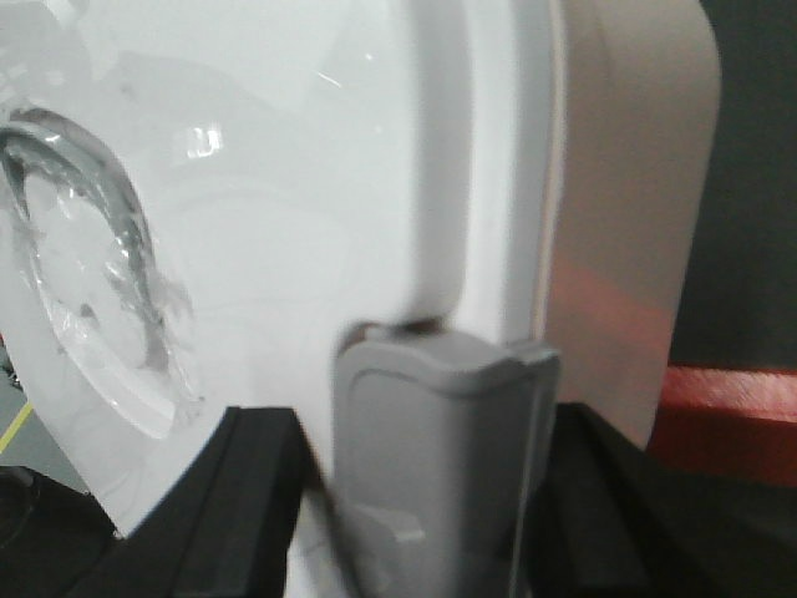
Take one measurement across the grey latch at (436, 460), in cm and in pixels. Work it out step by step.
Actual size ~ 3.2 cm
Endpoints: (334, 459), (546, 462)
Size in pixels = sqrt((546 - 334)**2 + (462 - 459)**2) = 212 px
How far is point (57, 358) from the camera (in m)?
0.21
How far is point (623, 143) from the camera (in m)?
0.09
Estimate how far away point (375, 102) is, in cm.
7.6
